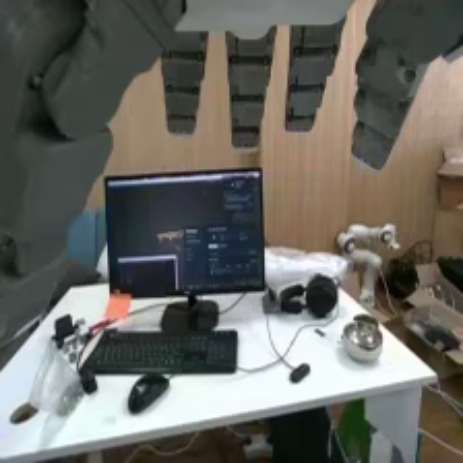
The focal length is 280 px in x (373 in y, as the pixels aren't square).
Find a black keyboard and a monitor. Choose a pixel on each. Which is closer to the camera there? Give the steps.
Black keyboard: pixel (118, 352), depth ≈ 85.2 cm
Monitor: pixel (191, 234), depth ≈ 98.9 cm
Depths: 85.2 < 98.9
Closer to the camera: black keyboard
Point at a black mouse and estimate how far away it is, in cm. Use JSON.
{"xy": [151, 387], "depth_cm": 69.5}
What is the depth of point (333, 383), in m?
0.737
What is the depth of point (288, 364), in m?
0.802
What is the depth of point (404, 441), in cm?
79.0
